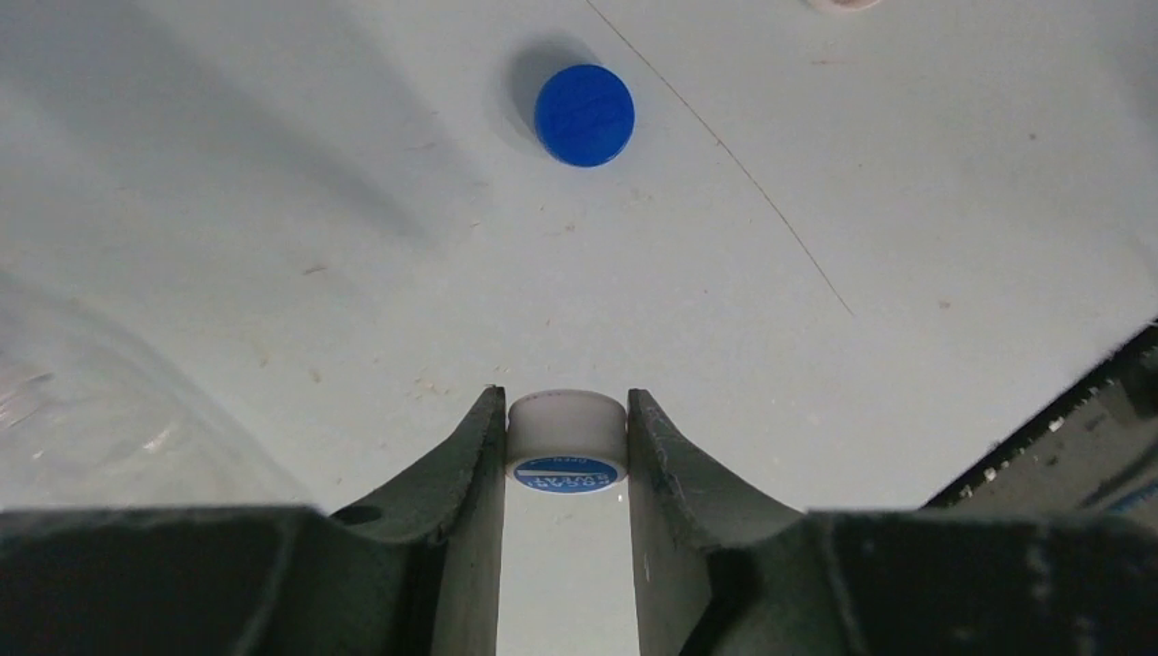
Does the blue cap seen at column 585, row 110 fit in 5 centimeters of space side to side? Answer: Yes
Distance between the white bottle cap seen at column 568, row 422 and the blue cap seen at column 585, row 110 please Answer: Approximately 9.9 centimeters
Can you tell me whether the white bottle cap seen at column 568, row 422 or the blue cap seen at column 585, row 110 is closer to the camera? Answer: The white bottle cap
